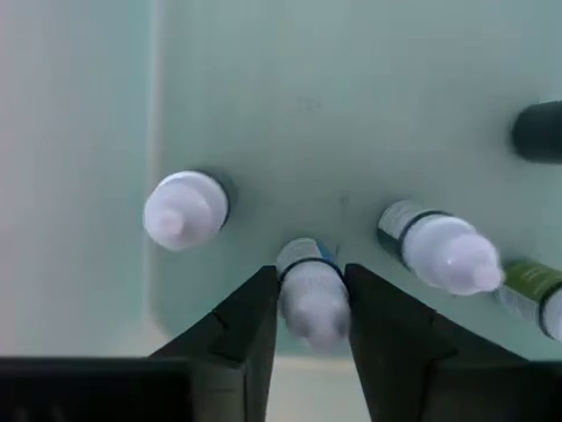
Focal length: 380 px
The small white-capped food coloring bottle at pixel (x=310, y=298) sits 8.0 cm from the camera.
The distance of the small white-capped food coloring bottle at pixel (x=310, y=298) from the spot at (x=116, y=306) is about 7.5 cm.
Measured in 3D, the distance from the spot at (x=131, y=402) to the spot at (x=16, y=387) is 1.0 cm.
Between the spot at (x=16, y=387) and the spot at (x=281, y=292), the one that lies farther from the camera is the spot at (x=281, y=292).
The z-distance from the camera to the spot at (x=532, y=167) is 11.7 cm.
